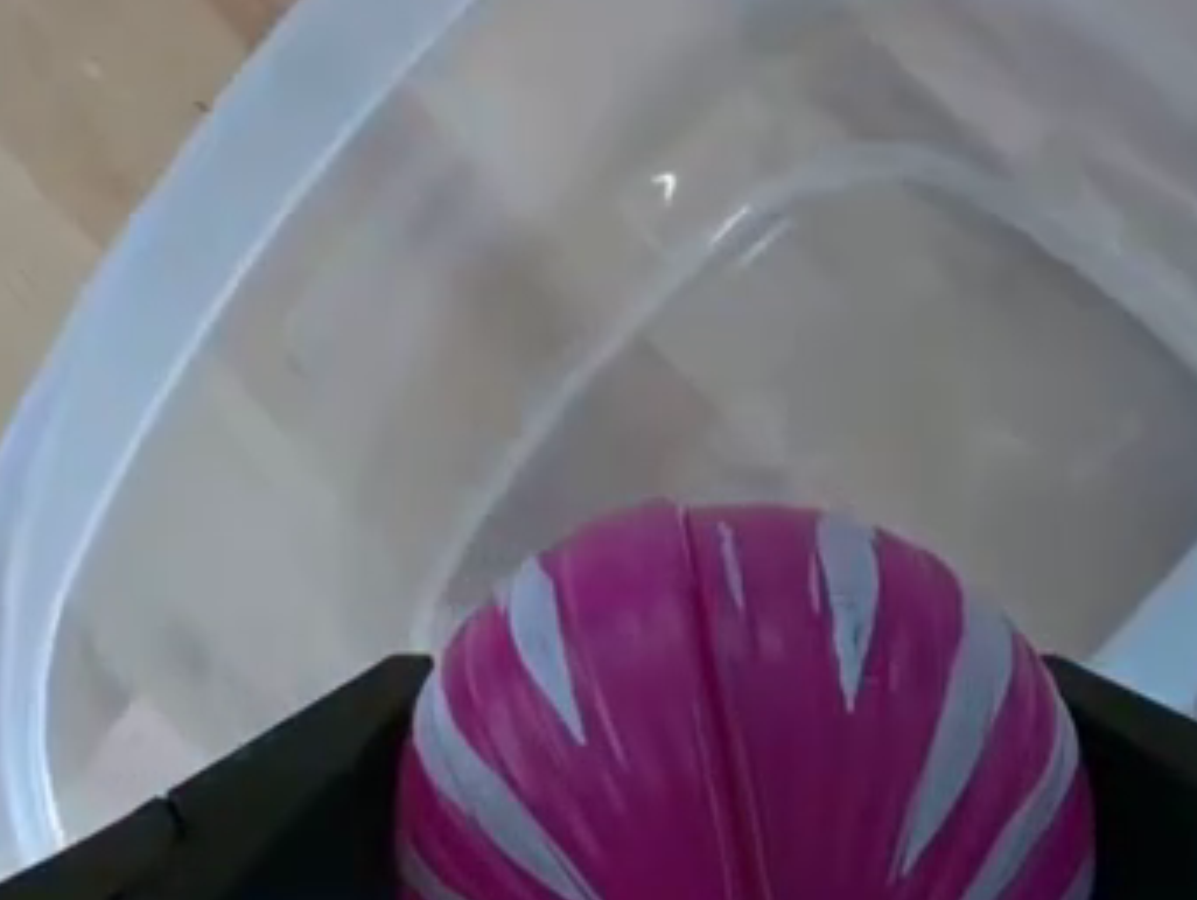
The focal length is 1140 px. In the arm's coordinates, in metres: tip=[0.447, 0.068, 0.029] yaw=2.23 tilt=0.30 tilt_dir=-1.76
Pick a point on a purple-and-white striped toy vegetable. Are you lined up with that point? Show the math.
Purple-and-white striped toy vegetable: pixel (747, 810)
Spot straight below the gripper: (748, 716)
Gap right in the image ≈ 0.004 m
Gap up in the image ≈ 0.005 m, after correcting for the viewing angle (in raw pixels, the point is below the landing spot)
Image right, in the arm's axes = (cos(yaw), sin(yaw)) = (cos(2.23), sin(2.23)) = (-0.612, 0.790)
Image up, in the arm's axes = (-sin(yaw), cos(yaw)) = (-0.790, -0.612)
Move = gap right · image right + gap up · image up = 0.004 · (-0.612, 0.790) + 0.005 · (-0.790, -0.612) = (-0.006, 0.000) m
Target = tip + move = (0.447, 0.068) + (-0.006, 0.000) = (0.441, 0.068) m
Distance to move = √((-0.006)² + 0.000²) = 0.006 m
Lined up (within 0.02 m)? 0.006 < 0.02, so yes
